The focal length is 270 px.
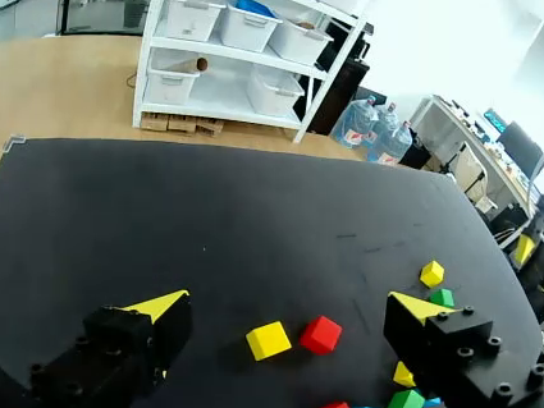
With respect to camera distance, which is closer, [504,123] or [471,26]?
[471,26]

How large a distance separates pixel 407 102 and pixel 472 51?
3.762 feet

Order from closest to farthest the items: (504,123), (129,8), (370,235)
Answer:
(370,235) < (129,8) < (504,123)

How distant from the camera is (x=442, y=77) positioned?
238.5 centimetres

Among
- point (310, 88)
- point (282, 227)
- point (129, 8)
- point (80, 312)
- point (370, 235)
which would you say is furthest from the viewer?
point (129, 8)

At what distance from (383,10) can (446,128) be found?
1.74m

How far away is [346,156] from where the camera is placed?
83.12 inches

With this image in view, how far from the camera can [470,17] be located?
1774 mm

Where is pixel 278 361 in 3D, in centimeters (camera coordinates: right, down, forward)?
(0.5, 16.6, 24.9)

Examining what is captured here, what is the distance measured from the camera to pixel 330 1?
114.1 centimetres

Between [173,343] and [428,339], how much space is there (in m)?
0.09

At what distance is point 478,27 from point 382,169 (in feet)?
10.04

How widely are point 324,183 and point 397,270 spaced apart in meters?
0.20

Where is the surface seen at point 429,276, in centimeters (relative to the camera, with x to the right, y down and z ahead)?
(26.6, 12.7, 39.1)

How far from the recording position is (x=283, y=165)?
1.527ft

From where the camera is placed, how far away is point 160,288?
0.839ft

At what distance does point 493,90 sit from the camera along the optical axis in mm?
2544

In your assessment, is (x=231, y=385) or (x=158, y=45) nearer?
(x=231, y=385)

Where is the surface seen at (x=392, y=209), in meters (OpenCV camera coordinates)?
(0.244, 0.011, 0.510)

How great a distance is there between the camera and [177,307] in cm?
9.2

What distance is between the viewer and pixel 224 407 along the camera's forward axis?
0.20m

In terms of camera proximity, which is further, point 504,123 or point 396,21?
point 504,123

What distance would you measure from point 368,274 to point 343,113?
77.65 inches
